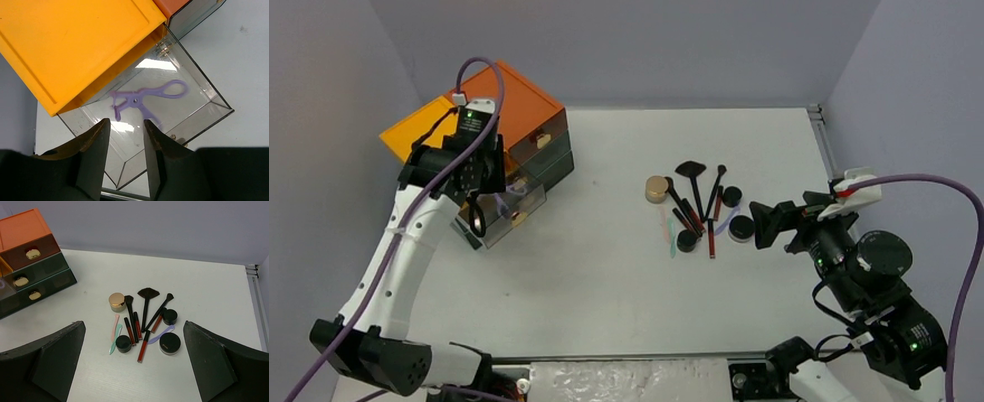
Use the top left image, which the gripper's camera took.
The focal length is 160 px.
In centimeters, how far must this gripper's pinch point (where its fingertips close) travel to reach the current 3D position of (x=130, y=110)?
26.2

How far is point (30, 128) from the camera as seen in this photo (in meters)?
0.461

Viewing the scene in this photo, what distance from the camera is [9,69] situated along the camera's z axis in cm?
37.9

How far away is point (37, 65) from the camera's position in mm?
181

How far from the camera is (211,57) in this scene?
1.214ft

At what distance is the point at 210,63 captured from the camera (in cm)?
37.1

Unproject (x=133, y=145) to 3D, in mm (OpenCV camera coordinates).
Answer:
(1, 108, 421)

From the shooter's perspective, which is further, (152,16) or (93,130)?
(152,16)

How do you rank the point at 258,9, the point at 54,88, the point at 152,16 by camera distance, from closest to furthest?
the point at 152,16 → the point at 54,88 → the point at 258,9

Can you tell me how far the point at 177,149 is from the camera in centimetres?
7.8

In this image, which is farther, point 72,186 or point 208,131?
point 208,131

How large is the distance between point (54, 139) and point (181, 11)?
438 millimetres

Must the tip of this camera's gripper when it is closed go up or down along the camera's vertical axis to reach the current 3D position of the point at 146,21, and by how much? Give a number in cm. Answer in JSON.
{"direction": "up", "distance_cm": 9.7}

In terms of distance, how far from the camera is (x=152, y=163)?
0.269 ft

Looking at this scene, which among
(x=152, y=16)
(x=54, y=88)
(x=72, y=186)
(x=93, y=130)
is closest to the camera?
(x=72, y=186)

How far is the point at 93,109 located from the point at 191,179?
0.401m

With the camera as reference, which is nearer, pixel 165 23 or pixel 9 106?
pixel 165 23

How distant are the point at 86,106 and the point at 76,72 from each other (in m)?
0.261

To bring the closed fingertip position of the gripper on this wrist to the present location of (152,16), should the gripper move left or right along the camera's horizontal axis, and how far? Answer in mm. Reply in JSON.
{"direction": "right", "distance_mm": 25}

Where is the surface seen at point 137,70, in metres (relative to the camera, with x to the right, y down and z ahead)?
(0.012, -0.079, 0.398)

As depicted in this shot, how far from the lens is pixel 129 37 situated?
0.163 meters

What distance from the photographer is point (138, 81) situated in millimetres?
402

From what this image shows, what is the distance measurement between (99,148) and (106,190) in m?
0.407

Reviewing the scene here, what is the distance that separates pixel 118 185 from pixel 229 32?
380mm

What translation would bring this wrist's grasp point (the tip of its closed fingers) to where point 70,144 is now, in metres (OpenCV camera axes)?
(-0.027, 0.005, -0.064)

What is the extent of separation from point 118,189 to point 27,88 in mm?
392

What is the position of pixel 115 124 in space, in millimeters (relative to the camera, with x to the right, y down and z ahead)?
(-45, 54, 419)
